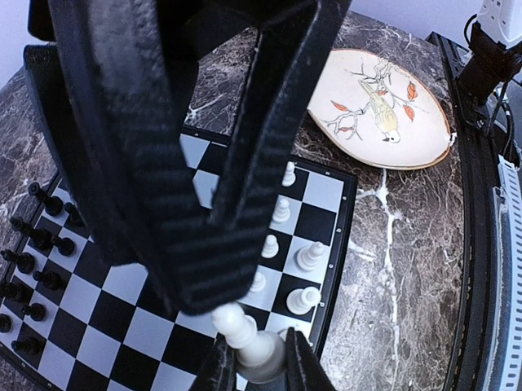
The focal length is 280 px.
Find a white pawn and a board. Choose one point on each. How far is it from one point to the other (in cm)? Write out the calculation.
White pawn: at (308, 256), depth: about 19.5 cm
Board: at (108, 336), depth: about 17.3 cm
Offset across the image: about 16.1 cm
Depth offset = 19.5 - 17.3 = 2.2 cm
Total distance = sqrt(offset across the image^2 + depth offset^2) = sqrt(16.1^2 + 2.2^2) = 16.2 cm
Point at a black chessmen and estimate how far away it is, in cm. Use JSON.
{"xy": [53, 204], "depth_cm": 20.6}
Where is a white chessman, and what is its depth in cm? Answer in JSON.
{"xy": [259, 349], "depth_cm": 7.7}
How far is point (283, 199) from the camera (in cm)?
23.3
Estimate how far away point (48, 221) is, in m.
0.208
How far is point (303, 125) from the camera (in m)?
0.295
